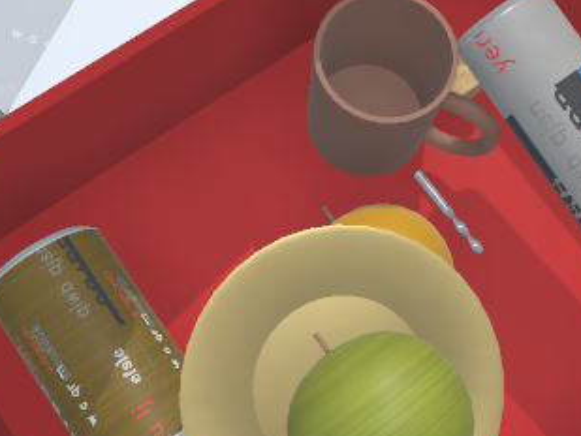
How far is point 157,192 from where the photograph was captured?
505 mm

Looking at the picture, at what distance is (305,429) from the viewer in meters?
0.346

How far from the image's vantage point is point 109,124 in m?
0.453

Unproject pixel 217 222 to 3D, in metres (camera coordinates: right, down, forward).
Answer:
(-0.042, 0.002, 0.502)

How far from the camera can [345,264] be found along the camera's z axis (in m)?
0.402

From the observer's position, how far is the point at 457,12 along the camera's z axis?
1.754ft

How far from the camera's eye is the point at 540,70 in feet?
1.304

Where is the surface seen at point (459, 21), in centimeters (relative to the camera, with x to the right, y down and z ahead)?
(10.7, -12.4, 53.3)

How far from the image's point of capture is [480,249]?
497 millimetres

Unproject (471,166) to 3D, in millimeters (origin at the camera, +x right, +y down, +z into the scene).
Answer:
(109, -31, 513)

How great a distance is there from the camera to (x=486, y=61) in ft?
1.343

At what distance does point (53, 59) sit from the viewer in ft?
1.723
